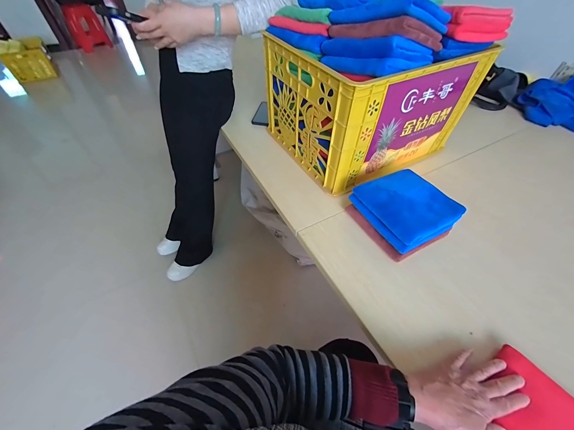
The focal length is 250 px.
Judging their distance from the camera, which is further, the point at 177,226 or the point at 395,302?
the point at 177,226

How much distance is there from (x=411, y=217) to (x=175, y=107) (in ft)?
3.38

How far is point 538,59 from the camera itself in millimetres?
1121

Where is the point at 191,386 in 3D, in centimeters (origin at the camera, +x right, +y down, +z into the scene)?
(-8.9, 15.9, 23.4)

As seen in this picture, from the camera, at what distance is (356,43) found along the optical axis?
504 mm

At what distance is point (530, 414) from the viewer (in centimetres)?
35.8

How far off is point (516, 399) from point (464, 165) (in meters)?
0.62

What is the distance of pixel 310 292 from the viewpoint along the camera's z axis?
4.243ft

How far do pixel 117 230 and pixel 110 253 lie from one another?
0.18 metres

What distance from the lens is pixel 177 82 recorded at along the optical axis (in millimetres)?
984

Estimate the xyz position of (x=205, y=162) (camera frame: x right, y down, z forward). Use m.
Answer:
(-0.376, -0.242, 1.161)

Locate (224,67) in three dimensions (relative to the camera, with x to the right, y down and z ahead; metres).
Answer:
(-0.210, -0.493, 0.843)

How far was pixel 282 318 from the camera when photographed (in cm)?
127.2

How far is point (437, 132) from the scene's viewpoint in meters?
0.74

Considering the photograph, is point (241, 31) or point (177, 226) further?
point (177, 226)

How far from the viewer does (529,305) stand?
50.6 cm

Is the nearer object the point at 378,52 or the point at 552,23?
the point at 378,52

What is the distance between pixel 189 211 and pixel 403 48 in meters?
1.19

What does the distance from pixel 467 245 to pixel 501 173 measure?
0.37 meters

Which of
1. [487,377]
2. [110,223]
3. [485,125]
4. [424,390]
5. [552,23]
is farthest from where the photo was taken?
[110,223]

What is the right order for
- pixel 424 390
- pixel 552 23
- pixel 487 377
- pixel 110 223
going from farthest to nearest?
pixel 110 223 > pixel 552 23 > pixel 487 377 > pixel 424 390

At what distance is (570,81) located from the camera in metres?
1.05

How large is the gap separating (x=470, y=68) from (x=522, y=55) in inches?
36.78
